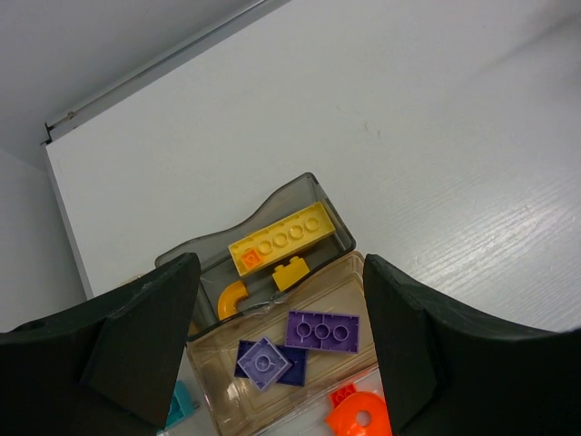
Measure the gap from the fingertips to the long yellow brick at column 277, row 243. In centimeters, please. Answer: 17.3 cm
